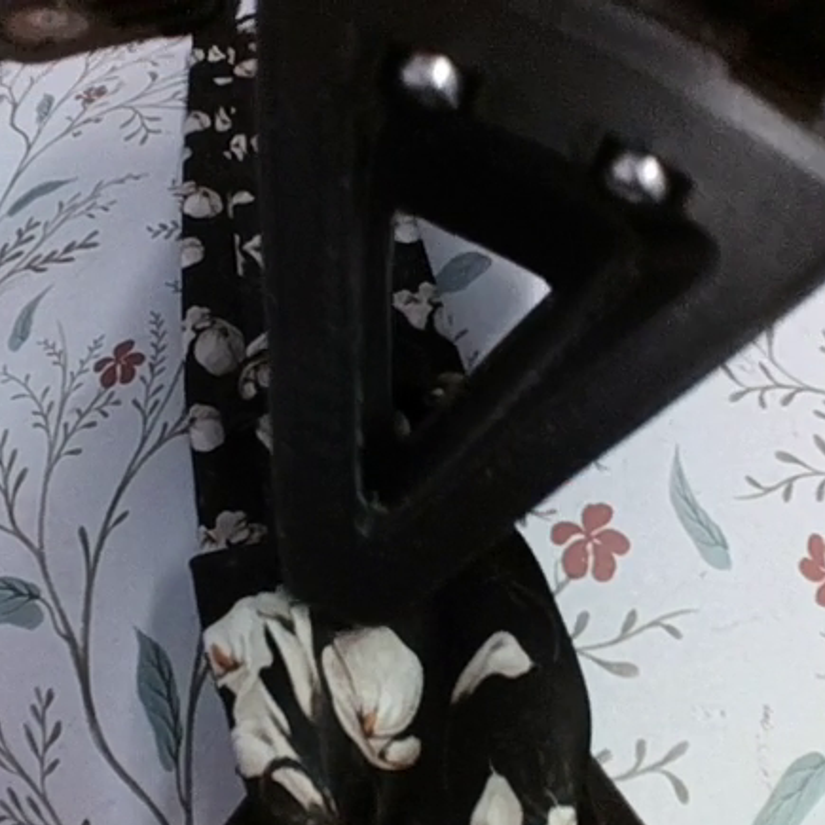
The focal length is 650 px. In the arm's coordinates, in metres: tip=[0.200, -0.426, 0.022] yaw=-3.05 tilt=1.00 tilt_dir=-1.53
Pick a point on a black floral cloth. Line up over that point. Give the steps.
Black floral cloth: pixel (416, 767)
Going straight down, the gripper lands at: (436, 773)
Offset right in the picture ≈ -0.004 m
Offset up in the picture ≈ -0.001 m
Picture right, in the arm's axes = (cos(yaw), sin(yaw)) = (cos(-3.05), sin(-3.05)) = (-0.996, -0.091)
Picture up, in the arm's axes = (-sin(yaw), cos(yaw)) = (0.091, -0.996)
Move = offset right * picture right + offset up * picture up = -0.004 * (-0.996, -0.091) + (-0.001) * (0.091, -0.996) = (0.004, 0.001) m
Target = tip + move = (0.200, -0.426) + (0.004, 0.001) = (0.204, -0.425) m
Distance to move = sqrt(0.004^2 + 0.001^2) = 0.004 m
Lined up before the move (within 0.02 m)? 0.004 < 0.02, so yes
